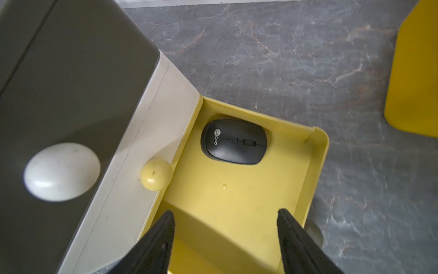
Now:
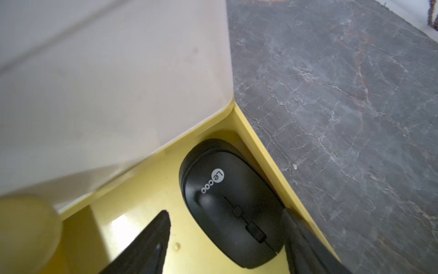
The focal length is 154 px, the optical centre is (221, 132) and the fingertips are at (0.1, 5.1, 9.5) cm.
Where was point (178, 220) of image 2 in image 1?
[217, 173]
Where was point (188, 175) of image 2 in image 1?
[206, 145]
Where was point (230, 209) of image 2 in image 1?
[231, 141]
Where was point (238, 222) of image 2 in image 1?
[239, 144]
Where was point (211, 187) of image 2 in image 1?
[217, 139]
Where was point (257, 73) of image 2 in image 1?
[211, 80]
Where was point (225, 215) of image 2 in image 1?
[232, 146]
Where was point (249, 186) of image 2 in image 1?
[235, 127]
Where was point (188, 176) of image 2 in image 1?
[206, 146]
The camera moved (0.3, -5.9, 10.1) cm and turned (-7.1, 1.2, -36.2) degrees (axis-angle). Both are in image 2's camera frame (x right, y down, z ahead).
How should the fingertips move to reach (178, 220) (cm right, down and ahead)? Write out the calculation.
In image 1: (217, 173)
Lens distortion: small
With the camera's turn undone = (217, 173) rotated by (7.1, -1.2, 36.2) degrees = (197, 143)
Shift in y = 143 - 220 = -77 px
Pixels from centre = 143 - 132 = 11 px
Depth = (focal length * move down - pixels from centre * move ahead) / shift = (154 * (-5.9) - 11 * 10.1) / (-77) = (-908.6 - 111.1) / (-77) = -1019.7 / (-77) = 13.2 cm
Right of the camera ~ -3.7 cm
Down from the camera ~ 7.0 cm
Offset = (right, down, depth) - fingertips = (-3.7, 7.0, 13.2) - (0.1, 5.1, 9.5) = (-3.8, 1.9, 3.7) cm
Between the fingers? no
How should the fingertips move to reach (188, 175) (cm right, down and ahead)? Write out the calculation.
In image 1: (206, 145)
Lens distortion: small
With the camera's turn undone = (206, 145) rotated by (7.1, -1.2, 36.2) degrees = (204, 115)
Shift in y = 115 - 175 = -60 px
Pixels from centre = 115 - 132 = -17 px
Depth = (focal length * move down - pixels from centre * move ahead) / shift = (154 * (-5.9) - (-17) * 10.1) / (-60) = (-908.6 - (-171.7)) / (-60) = -736.9 / (-60) = 12.3 cm
Right of the camera ~ -2.6 cm
Down from the camera ~ 3.2 cm
Offset = (right, down, depth) - fingertips = (-2.6, 3.2, 12.3) - (0.1, 5.1, 9.5) = (-2.7, -1.9, 2.8) cm
Between the fingers? no
